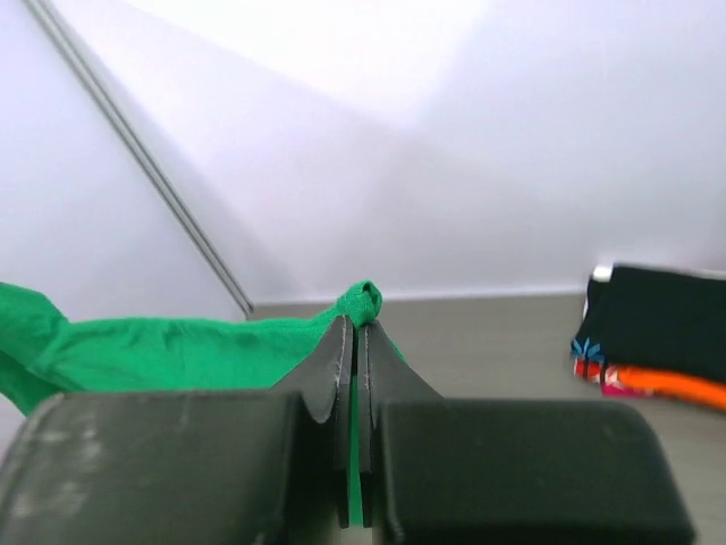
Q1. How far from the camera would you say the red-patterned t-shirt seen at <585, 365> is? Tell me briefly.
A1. 70.0 cm from the camera.

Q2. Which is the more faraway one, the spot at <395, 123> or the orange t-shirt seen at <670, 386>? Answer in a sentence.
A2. The spot at <395, 123> is more distant.

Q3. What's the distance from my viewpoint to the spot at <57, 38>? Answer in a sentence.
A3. It's about 87.6 cm away.

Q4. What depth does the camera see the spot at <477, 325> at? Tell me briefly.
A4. Around 91.0 cm.

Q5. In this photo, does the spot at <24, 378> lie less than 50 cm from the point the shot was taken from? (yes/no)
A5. yes

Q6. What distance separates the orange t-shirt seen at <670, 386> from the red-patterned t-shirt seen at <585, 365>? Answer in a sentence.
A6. It comes to 11.4 cm.

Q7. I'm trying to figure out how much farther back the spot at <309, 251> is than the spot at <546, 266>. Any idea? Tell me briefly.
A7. About 19.2 cm further away.

